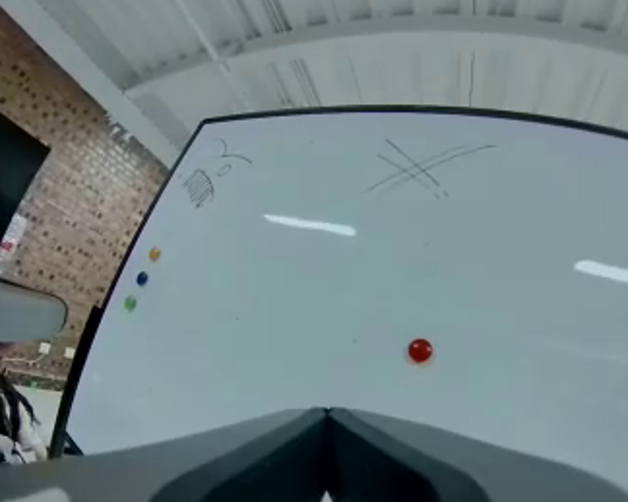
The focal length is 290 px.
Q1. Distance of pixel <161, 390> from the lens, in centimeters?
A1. 45.7 centimeters

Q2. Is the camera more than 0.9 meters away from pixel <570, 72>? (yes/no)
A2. yes

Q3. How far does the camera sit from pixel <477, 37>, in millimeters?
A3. 1263 millimeters

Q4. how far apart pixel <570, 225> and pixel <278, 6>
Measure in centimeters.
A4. 206.9 centimeters

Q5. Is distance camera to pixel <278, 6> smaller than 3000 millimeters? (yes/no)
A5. yes

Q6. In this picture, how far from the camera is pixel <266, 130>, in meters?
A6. 0.664 meters

